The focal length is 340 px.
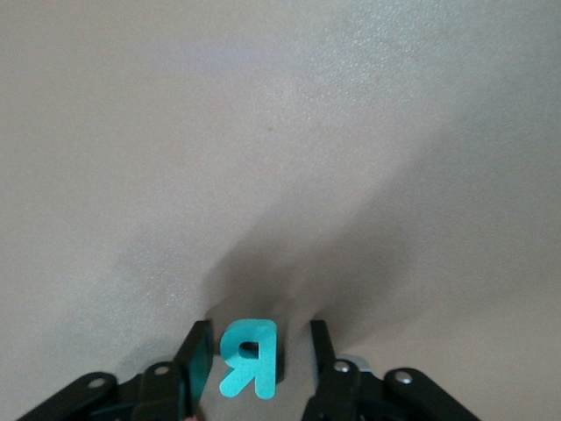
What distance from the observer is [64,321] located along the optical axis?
16.3 centimetres

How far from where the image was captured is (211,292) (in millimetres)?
157

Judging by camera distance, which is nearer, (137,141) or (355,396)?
(355,396)

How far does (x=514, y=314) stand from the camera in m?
0.149

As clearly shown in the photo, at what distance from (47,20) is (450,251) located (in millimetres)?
206

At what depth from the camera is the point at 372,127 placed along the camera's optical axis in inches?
5.73

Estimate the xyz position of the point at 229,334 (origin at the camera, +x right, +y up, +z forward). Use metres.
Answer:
(-0.024, -0.054, 0.150)

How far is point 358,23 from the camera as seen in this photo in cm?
14.2

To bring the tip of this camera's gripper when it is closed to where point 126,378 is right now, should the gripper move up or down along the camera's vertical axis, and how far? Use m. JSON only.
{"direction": "down", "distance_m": 0.021}

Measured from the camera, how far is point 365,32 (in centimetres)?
14.2

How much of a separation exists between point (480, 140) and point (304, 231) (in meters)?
0.084

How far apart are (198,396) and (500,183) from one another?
0.500 ft

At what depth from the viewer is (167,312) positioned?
15.9 centimetres

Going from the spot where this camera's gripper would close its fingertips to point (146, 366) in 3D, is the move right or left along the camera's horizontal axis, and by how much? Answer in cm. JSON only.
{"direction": "left", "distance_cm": 5.5}

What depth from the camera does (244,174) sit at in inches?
5.93

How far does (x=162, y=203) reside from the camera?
0.154 meters

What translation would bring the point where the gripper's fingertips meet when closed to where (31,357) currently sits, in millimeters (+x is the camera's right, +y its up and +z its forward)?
(-112, -12, 2)

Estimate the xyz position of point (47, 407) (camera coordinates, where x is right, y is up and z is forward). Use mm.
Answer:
(-66, -55, 95)

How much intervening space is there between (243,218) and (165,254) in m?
0.040

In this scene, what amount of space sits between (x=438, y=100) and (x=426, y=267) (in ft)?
0.236

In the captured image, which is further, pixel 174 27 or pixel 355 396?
pixel 174 27

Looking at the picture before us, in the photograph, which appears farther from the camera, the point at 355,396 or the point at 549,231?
the point at 549,231

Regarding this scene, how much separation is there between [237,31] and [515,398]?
206 mm

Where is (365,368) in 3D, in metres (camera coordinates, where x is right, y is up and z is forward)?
(0.038, -0.072, 0.155)

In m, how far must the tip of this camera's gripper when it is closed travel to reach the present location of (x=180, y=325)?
0.038
